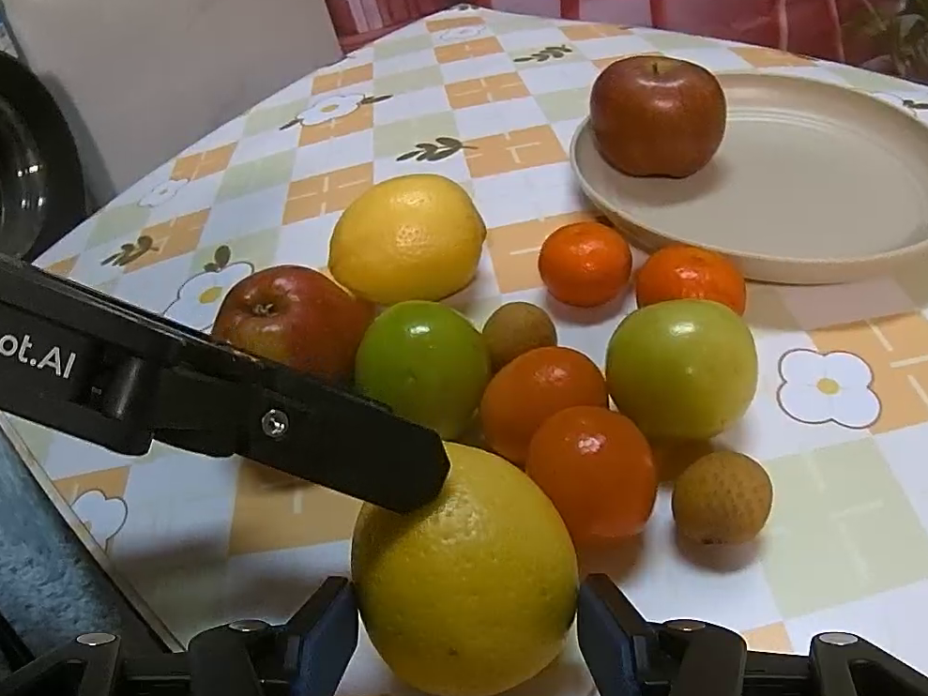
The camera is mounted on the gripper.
Of the large yellow citrus at (465, 586) and the beige plate at (826, 184), the camera is farther from the beige plate.
The breadth of the large yellow citrus at (465, 586) is about 4.6 cm.
The distance between the lens and the small brown fruit at (722, 497) is 18.0 cm.
The distance from the beige plate at (826, 184) to the large yellow citrus at (465, 586) is 28.6 cm.
